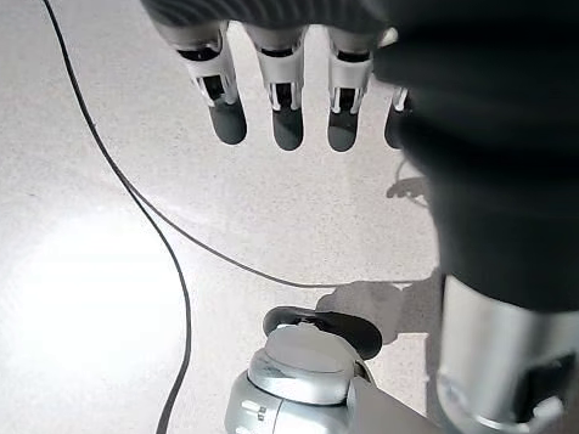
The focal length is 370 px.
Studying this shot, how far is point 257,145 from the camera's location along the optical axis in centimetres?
66.5

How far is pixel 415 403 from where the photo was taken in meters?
0.604

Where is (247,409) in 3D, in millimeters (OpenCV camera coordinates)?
(-30, 137, 260)

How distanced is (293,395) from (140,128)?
0.535m

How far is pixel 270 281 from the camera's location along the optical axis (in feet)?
2.031

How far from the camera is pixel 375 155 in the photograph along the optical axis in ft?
2.244

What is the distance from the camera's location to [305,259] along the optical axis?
63.3cm

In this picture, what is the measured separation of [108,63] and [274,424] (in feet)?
2.108

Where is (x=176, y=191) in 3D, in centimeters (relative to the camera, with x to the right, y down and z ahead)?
(-18.5, -4.2, 63.3)

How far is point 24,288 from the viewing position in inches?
23.16

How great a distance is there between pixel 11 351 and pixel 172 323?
0.231 meters

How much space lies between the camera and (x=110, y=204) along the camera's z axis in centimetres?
61.8

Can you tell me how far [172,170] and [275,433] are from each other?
486 millimetres

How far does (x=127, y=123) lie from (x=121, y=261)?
229 mm

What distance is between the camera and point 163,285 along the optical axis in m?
0.600

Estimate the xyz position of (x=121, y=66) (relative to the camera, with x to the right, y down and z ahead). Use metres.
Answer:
(-0.279, -0.250, 0.666)

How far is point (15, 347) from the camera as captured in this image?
0.573 metres

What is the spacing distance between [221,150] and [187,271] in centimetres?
21.3
